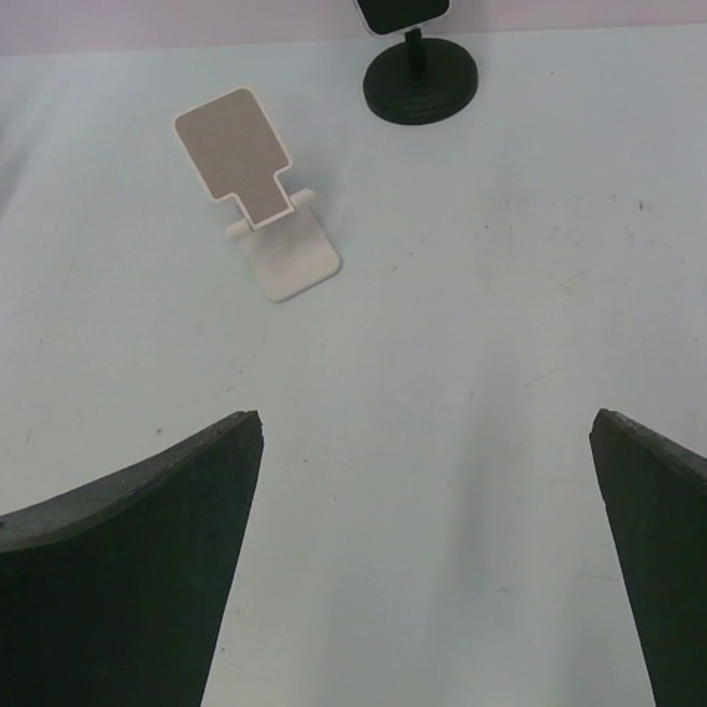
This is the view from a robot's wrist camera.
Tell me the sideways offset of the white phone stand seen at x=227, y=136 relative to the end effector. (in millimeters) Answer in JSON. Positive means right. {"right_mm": -141}
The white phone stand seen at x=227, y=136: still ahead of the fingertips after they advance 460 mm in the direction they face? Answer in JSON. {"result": false}
